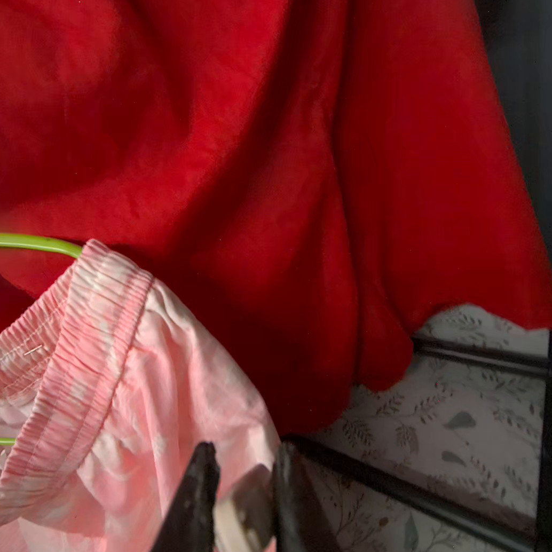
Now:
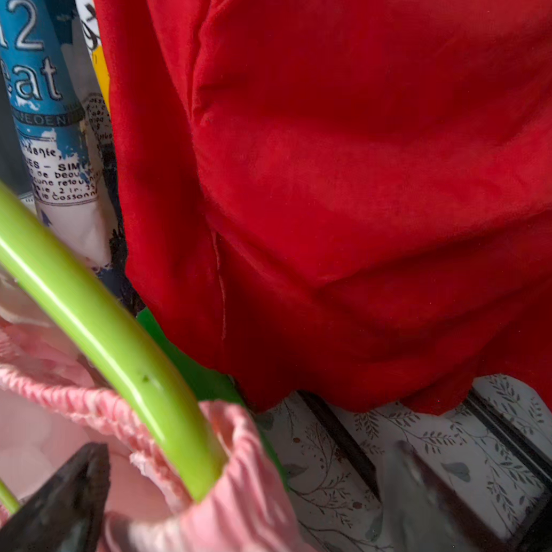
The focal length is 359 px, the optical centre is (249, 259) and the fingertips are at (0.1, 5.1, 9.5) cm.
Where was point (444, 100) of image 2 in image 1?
[106, 135]
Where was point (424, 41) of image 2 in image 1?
[52, 114]
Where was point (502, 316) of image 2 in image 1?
[334, 248]
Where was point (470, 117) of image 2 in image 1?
[141, 135]
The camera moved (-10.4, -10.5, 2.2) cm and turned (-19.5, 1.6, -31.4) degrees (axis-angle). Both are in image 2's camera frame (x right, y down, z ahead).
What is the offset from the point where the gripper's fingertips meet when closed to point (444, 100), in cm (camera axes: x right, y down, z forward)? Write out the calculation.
In image 1: (106, 135)
Lens distortion: small
Corrected for the turn = (106, 135) rotated by (19.5, -1.6, 31.4) degrees = (204, -105)
Parallax in x = 204 - 444 = -240 px
Pixels from centre = 204 - 249 = -45 px
Depth = (focal length * move right - pixels from centre * move ahead) / parallax = (359 * (-10.4) - (-45) * 2.2) / (-240) = (-3733.6 - (-99)) / (-240) = -3634.6 / (-240) = 15.1 cm
Right of the camera ~ 8.2 cm
Down from the camera ~ -6.2 cm
From the fingertips = (right, down, depth) - fingertips = (8.2, -6.2, 15.1) - (0.1, 5.1, 9.5) = (8.1, -11.3, 5.6) cm
If I closed now, would that point be between the fingertips? no
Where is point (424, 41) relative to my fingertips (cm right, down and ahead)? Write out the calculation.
In image 1: (52, 114)
Lens distortion: small
Corrected for the turn = (52, 114) rotated by (19.5, -1.6, 31.4) degrees = (155, -181)
Parallax in x = 155 - 424 = -269 px
Pixels from centre = 155 - 249 = -94 px
Depth = (focal length * move right - pixels from centre * move ahead) / parallax = (359 * (-10.4) - (-94) * 2.2) / (-269) = (-3733.6 - (-206.8)) / (-269) = -3526.8 / (-269) = 13.1 cm
Right of the camera ~ 6.4 cm
Down from the camera ~ -7.4 cm
From the fingertips = (right, down, depth) - fingertips = (6.4, -7.4, 13.1) - (0.1, 5.1, 9.5) = (6.3, -12.5, 3.6) cm
If I closed now, would that point be between the fingertips? no
